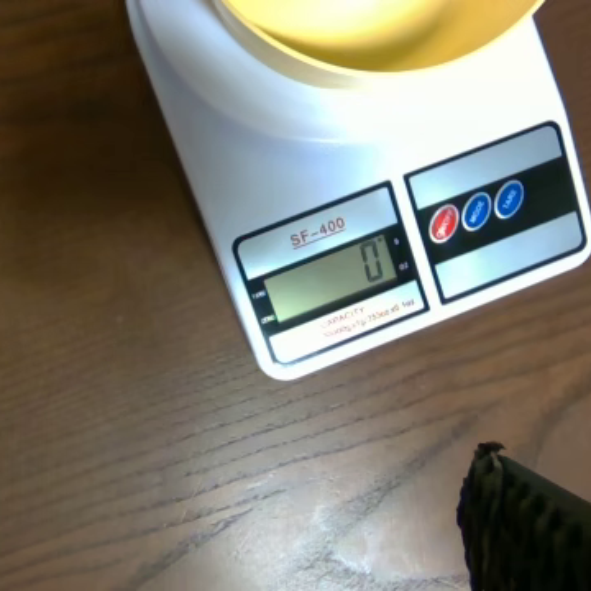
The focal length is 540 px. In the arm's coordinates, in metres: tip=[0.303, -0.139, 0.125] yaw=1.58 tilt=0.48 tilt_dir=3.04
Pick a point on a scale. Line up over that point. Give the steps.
Scale: pixel (215, 148)
Going straight down, the gripper lands at: (197, 381)
Gap right in the picture ≈ 0.006 m
Gap up in the picture ≈ 0.093 m
Picture right, in the arm's axes = (cos(yaw), sin(yaw)) = (cos(1.58), sin(1.58)) = (-0.009, 1.000)
Picture up, in the arm's axes = (-sin(yaw), cos(yaw)) = (-1.000, -0.009)
Move = gap right × picture right + gap up × picture up = 0.006 × (-0.009, 1.000) + 0.093 × (-1.000, -0.009) = (-0.093, 0.005) m
Target = tip + move = (0.303, -0.139) + (-0.093, 0.005) = (0.210, -0.134) m
Length of the move = √((-0.093)² + 0.005²) = 0.093 m
Lined up before the move (within 0.02 m)? 0.093 ≥ 0.02, so no
